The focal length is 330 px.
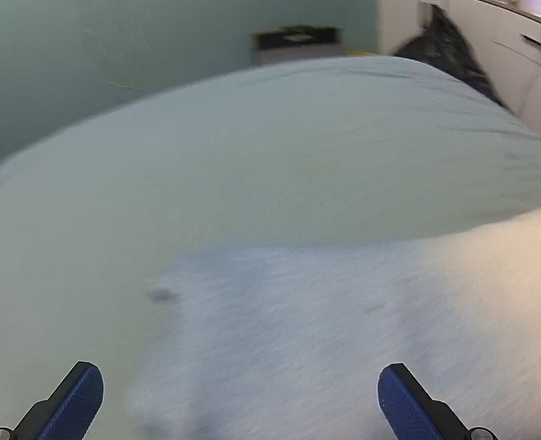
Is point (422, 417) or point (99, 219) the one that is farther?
point (99, 219)

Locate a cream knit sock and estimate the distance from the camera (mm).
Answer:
[504,304], 174 mm

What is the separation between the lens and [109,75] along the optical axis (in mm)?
1285

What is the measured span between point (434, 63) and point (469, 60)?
5.27 inches

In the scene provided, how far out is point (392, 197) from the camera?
0.253 metres

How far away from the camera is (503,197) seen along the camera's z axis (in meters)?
0.254

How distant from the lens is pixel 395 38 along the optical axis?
1.429 m

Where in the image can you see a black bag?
(445, 46)

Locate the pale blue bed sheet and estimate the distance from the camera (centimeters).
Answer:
[182,175], 29.1 centimeters

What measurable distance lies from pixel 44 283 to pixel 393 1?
5.878ft

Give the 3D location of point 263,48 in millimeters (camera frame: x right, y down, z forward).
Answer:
(-15, -795, 1382)

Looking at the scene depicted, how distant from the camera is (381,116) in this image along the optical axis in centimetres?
36.0

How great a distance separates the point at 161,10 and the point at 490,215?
1.488 m

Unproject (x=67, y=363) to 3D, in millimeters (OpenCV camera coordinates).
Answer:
(-124, 85, 161)

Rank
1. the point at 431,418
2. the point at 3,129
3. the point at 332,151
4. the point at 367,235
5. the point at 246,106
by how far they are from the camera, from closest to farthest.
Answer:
the point at 431,418
the point at 367,235
the point at 332,151
the point at 246,106
the point at 3,129

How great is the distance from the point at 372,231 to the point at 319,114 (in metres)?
0.188

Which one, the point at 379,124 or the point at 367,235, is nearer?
the point at 367,235

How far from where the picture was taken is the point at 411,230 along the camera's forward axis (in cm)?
22.6

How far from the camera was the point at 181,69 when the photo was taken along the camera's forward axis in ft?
4.590

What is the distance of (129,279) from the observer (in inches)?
8.17
